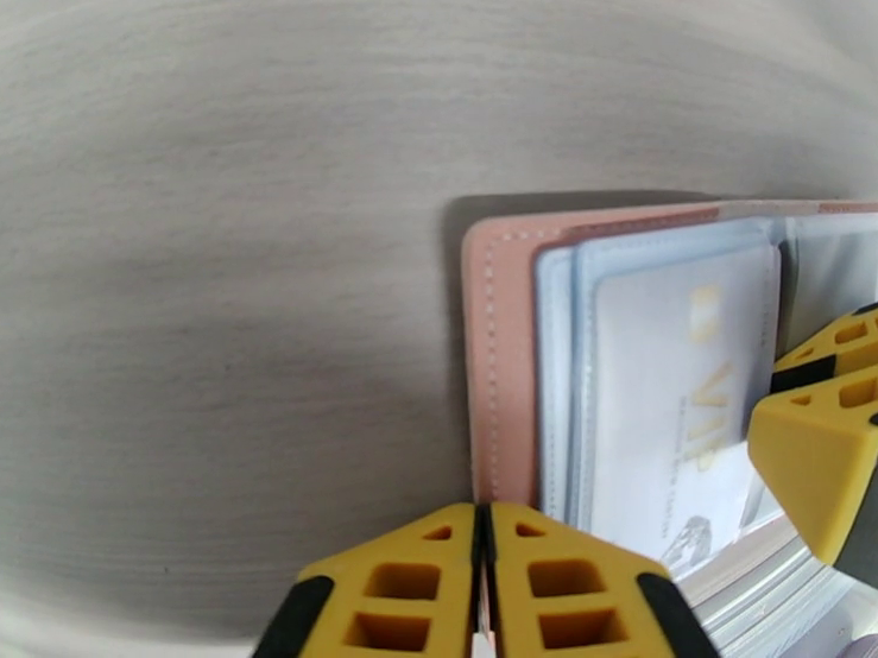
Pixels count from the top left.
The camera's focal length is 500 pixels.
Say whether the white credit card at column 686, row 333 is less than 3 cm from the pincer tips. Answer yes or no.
No.
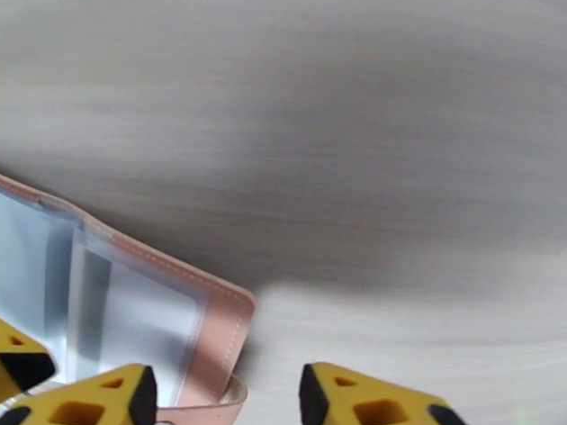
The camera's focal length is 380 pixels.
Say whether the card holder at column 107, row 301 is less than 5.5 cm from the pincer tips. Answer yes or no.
No.
